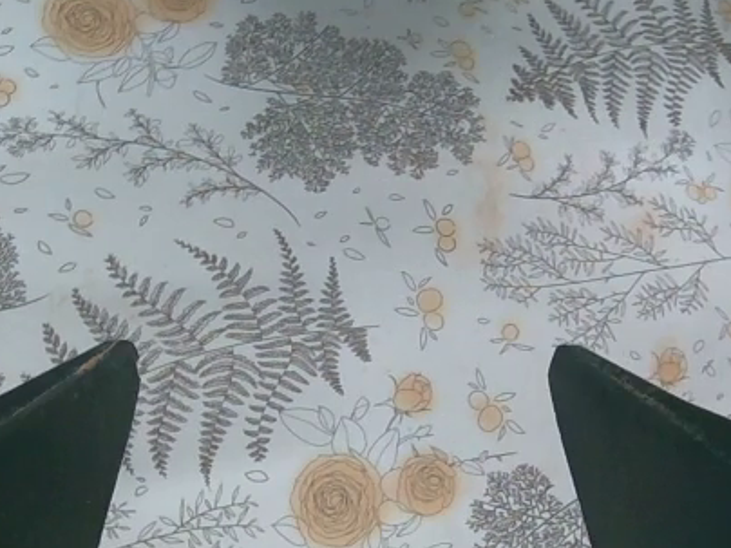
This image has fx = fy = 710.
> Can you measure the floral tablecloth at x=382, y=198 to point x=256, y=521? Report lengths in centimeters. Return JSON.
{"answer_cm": 15.4}
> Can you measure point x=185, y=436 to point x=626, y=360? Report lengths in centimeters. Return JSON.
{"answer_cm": 21.5}
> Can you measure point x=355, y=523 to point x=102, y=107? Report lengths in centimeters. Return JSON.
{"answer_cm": 20.9}
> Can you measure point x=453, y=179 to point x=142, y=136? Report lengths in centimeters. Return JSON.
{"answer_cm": 14.6}
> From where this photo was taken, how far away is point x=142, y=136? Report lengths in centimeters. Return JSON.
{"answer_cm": 30.7}
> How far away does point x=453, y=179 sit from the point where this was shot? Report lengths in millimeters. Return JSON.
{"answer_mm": 347}
